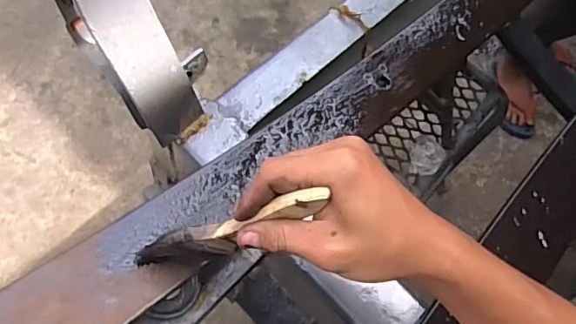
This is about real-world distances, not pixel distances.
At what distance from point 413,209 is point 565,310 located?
103mm

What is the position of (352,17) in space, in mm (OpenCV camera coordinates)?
(68, -152, 517)

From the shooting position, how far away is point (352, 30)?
515 mm

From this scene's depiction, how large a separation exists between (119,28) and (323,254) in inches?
8.76

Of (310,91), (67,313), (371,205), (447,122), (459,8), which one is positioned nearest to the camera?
(371,205)

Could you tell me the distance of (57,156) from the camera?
151.7cm

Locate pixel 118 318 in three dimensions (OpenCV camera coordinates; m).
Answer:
(-0.113, 0.105, 0.329)

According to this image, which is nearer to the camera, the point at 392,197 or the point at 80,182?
the point at 392,197

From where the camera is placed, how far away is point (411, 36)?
0.542m

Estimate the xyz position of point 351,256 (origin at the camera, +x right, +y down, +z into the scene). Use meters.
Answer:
(0.033, 0.050, 0.259)

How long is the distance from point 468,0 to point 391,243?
16.64 inches

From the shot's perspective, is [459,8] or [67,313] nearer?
[67,313]

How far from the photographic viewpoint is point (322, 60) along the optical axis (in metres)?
0.494

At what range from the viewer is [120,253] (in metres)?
0.354

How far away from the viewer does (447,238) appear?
0.858ft

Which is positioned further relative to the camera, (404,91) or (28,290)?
(404,91)

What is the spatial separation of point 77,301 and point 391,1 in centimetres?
42.1

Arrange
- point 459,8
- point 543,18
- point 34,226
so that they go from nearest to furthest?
point 459,8, point 543,18, point 34,226

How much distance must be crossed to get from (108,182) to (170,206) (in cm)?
119.8

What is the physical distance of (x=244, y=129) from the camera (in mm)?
455

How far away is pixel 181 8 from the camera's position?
1.741m

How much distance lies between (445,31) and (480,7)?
0.062 m

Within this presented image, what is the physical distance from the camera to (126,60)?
0.367m
